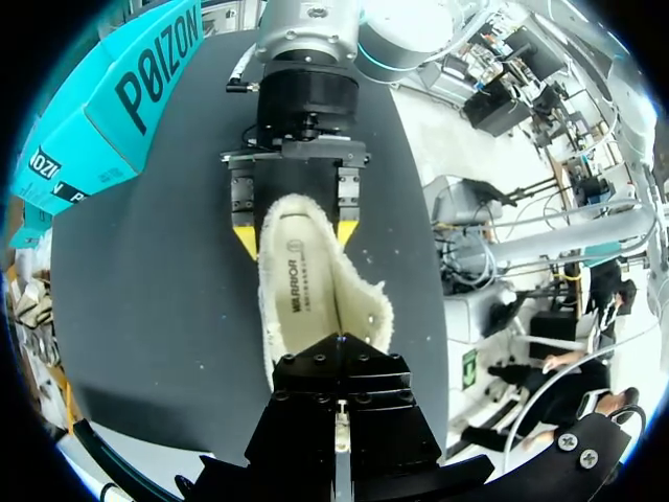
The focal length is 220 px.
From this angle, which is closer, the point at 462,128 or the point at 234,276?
the point at 234,276

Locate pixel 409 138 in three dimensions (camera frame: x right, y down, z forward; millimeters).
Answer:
(423, -790, 1250)

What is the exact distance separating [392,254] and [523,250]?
81.8 centimetres

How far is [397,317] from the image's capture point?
0.851ft

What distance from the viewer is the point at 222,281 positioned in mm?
209

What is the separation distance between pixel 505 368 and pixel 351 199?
5.001ft

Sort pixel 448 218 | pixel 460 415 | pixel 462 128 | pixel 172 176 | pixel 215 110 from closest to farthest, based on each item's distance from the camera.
pixel 172 176
pixel 215 110
pixel 448 218
pixel 460 415
pixel 462 128

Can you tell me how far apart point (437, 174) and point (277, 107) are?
141.3cm

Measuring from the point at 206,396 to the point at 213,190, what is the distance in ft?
0.80

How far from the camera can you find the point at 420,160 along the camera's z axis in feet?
4.09

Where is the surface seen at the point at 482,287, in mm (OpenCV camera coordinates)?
(648, 131, 891)

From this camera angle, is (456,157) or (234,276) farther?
(456,157)

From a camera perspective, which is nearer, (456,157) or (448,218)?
(448,218)

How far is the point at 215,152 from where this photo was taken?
221 millimetres

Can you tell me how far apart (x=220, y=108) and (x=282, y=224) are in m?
0.22

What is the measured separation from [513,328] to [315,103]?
1978mm

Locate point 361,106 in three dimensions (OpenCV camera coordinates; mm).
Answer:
(26, -244, 291)

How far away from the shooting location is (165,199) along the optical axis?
0.644 ft

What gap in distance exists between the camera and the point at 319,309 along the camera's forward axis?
212 mm

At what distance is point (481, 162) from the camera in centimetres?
149.1

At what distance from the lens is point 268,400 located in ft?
0.67

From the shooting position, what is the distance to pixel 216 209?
21.5 cm

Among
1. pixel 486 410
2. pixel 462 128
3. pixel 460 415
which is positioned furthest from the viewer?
pixel 462 128
